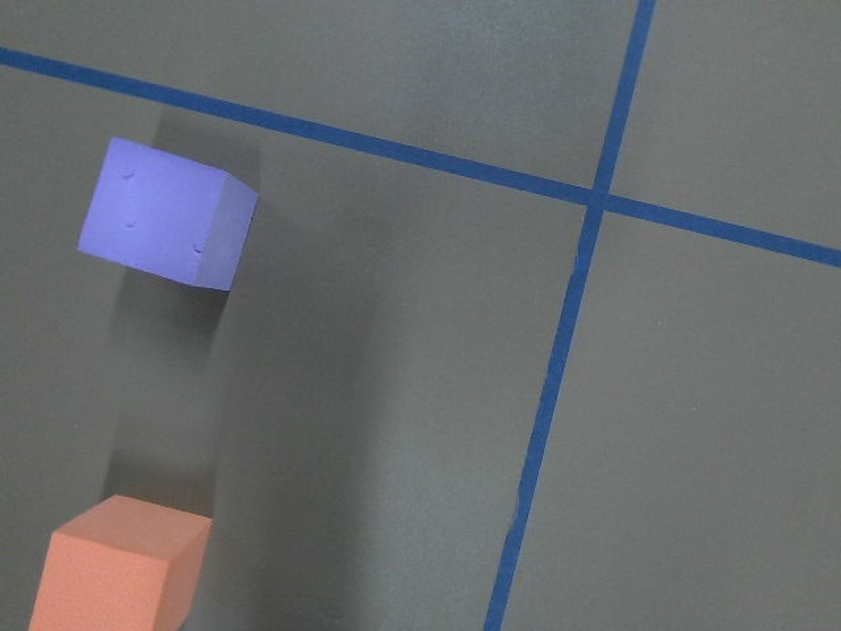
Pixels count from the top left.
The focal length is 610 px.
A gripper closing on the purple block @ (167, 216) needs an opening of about 8 cm.
